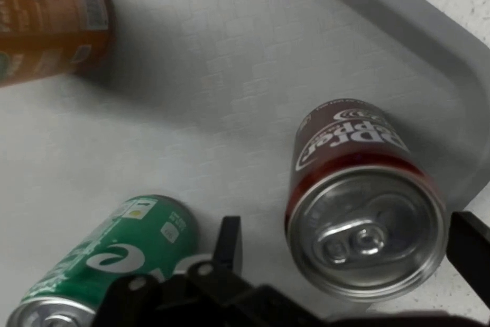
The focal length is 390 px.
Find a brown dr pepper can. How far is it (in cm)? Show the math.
Pixel: (366, 218)
Edge pixels: (291, 251), (415, 162)
Size in the image = sqrt((415 - 291)^2 + (251 - 162)^2) = 153 px
Actual size ≈ 5.2 cm
Distance = focal length * actual size / size in the image = 390 * 5.2 / 153 = 13.3 cm
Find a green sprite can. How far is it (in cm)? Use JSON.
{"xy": [143, 242], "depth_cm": 20.1}
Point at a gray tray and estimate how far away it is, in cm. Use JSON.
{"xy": [171, 124], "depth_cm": 23.2}
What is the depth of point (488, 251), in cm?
12.8
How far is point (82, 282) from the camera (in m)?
0.163
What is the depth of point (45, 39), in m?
0.156
